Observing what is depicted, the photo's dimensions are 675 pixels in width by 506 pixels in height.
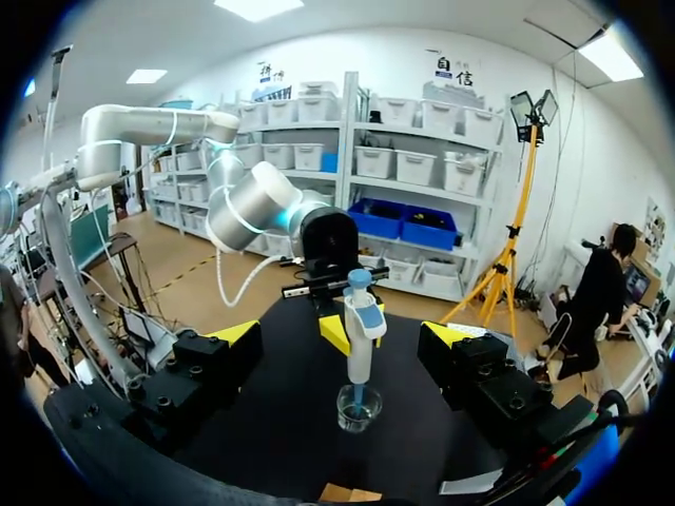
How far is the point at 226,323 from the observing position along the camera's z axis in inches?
55.40

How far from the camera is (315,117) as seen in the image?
161.6 cm

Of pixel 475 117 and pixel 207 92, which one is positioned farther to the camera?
pixel 207 92

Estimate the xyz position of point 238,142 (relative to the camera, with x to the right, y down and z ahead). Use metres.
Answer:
(-1.144, -1.148, 2.090)

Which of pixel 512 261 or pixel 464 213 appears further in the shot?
pixel 464 213

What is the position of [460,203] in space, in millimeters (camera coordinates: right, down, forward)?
(1128, -404, 1887)

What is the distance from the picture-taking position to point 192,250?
233.0 cm

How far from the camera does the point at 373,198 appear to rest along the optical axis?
7.134 feet

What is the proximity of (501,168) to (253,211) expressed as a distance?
1.636 metres

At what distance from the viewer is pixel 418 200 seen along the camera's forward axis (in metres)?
2.044

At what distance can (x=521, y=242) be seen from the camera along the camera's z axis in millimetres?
1710

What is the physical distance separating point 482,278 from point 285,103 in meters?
2.391

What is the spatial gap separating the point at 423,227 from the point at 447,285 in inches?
23.62

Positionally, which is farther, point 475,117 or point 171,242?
point 171,242

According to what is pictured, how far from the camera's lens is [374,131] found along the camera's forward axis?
177.6cm

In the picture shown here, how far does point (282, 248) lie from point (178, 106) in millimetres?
2716

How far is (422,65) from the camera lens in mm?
1470

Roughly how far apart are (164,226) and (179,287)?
2273 millimetres

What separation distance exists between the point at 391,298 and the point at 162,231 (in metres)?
3.598

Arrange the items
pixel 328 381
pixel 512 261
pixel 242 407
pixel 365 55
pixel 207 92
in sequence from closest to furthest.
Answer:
pixel 242 407, pixel 328 381, pixel 512 261, pixel 365 55, pixel 207 92

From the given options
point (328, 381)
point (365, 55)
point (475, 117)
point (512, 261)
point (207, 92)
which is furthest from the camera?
point (207, 92)

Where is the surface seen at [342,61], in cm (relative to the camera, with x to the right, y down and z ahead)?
(0.2, -187.8, 168.8)

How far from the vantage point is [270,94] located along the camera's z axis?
2.049 m
